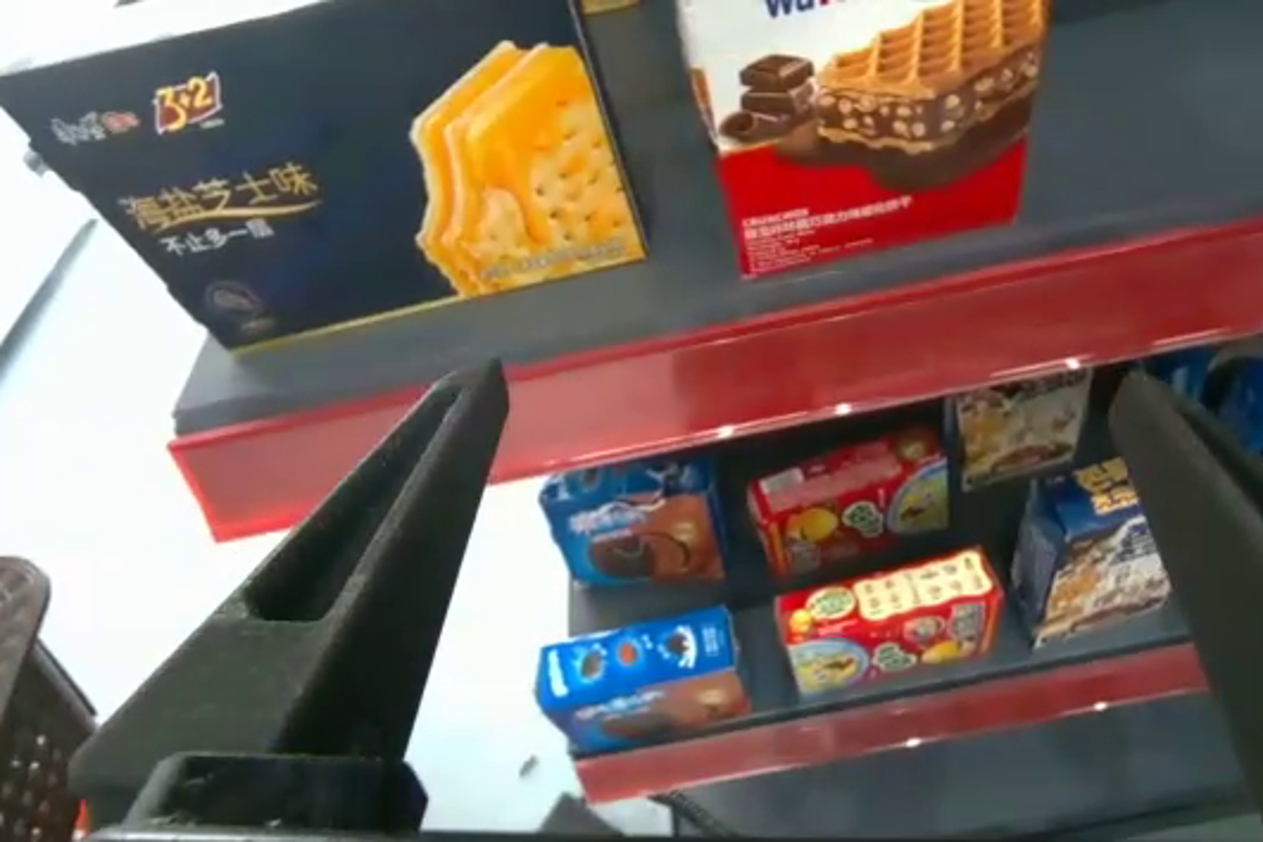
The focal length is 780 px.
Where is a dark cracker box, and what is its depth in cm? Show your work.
Location: (343, 165)
Edges: (100, 212), (600, 104)
Size in the image = √((600 - 100)² + (212 - 104)²) = 512 px
Real size ≈ 14.9 cm
Depth = focal length × real size / size in the image = 780 × 14.9 / 512 = 22.7 cm
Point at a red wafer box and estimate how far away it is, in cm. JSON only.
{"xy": [866, 120], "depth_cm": 22.0}
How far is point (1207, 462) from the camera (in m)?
0.10
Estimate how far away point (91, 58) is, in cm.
19.7
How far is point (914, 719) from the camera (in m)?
0.54
